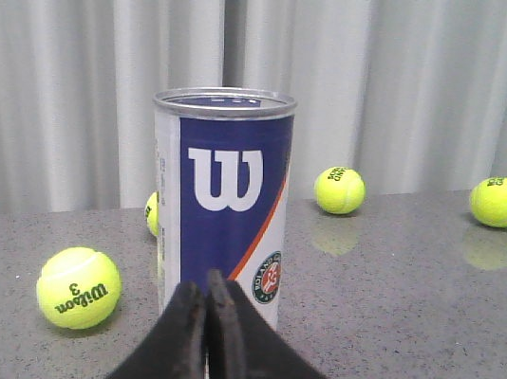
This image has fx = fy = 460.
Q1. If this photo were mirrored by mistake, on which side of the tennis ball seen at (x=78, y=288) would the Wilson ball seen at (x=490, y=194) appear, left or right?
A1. left

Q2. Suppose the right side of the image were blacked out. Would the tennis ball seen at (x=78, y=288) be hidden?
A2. no

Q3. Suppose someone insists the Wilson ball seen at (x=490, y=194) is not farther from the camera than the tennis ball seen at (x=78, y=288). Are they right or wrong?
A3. wrong

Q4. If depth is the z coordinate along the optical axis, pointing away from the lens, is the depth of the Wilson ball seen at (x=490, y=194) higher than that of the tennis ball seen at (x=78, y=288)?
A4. yes

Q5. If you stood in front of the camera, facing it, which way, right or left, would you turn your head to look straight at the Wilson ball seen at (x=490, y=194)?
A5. left

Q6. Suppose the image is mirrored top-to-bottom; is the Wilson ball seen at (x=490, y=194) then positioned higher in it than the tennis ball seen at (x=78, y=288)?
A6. no

